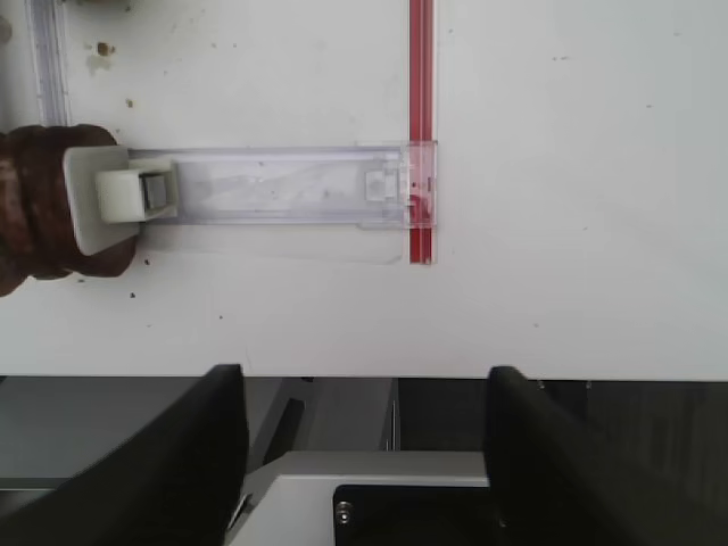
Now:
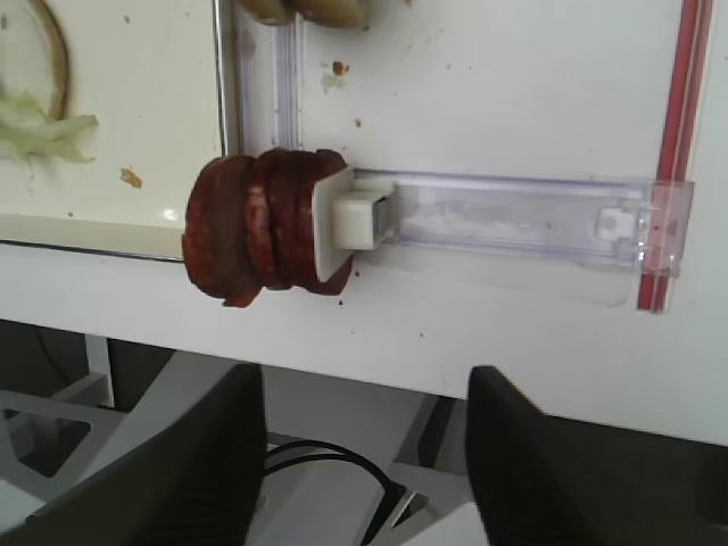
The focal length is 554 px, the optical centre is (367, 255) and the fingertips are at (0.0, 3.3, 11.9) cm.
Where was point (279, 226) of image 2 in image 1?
[34, 202]
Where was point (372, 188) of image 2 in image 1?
[147, 165]
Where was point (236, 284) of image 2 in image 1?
out of view
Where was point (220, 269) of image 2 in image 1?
out of view
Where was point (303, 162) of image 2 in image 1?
[60, 135]
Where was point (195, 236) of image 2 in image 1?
out of view
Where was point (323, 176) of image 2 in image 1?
[79, 146]
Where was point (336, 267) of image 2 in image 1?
[107, 244]
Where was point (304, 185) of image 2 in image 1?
[57, 156]
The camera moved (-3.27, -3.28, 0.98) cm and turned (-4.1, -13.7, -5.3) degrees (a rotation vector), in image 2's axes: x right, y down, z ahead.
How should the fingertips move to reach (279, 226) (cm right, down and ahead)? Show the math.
Same point in image 1: (34, 202)
Lens distortion: small
Corrected for the turn = (34, 202) rotated by (4.1, 13.7, 5.3) degrees = (199, 147)
Shift in x = 199 - 279 = -80 px
Pixels from centre = 199 - 367 = -168 px
Depth = (focal length * move right - pixels from centre * move ahead) / shift = (554 * (-3.27) - (-168) * 0.98) / (-80) = (-1811.58 - (-164.64)) / (-80) = -1646.94 / (-80) = 20.6 cm
Right of the camera = (x - centre x) * depth / focal length = (279 - 367) * 20.6 / 554 = -3.3 cm
Down from the camera = (y - centre y) * depth / focal length = (226 - 255) * 20.6 / 554 = -1.1 cm
Offset = (right, down, depth) - fingertips = (-3.3, -1.1, 20.6) - (0.0, 3.3, 11.9) = (-3.3, -4.4, 8.7) cm
Between the fingers? no
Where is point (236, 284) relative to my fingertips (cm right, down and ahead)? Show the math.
Same point in image 1: out of view, so can't triangulate
Depth by eye: about 21.8 cm
Right of the camera = (x - centre x) * depth / focal length = (236 - 367) * 21.8 / 554 = -5.2 cm
Down from the camera = (y - centre y) * depth / focal length = (284 - 255) * 21.8 / 554 = 1.1 cm
Offset = (right, down, depth) - fingertips = (-5.2, 1.1, 21.8) - (0.0, 3.3, 11.9) = (-5.2, -2.2, 9.9) cm
Between the fingers? no
